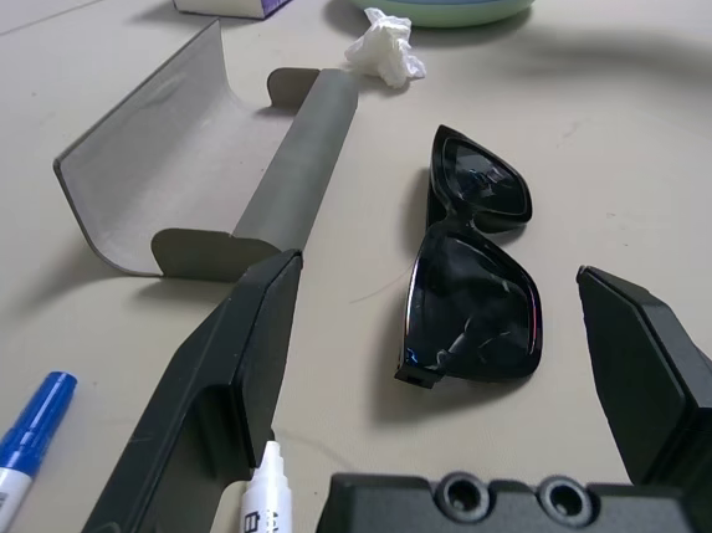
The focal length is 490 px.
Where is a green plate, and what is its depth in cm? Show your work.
Pixel: (426, 15)
Edges: (356, 5), (527, 7)
Apparent span = √((527 − 356)² + (7 − 5)²) = 171 px
Physical span ≈ 14.7 cm
Distance = focal length × physical span ÷ apparent span = 490 × 14.7 ÷ 171 = 42.1 cm
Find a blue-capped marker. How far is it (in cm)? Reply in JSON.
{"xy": [22, 447], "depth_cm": 14.4}
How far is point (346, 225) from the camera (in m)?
0.230
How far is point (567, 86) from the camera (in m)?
0.329
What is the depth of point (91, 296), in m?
0.204
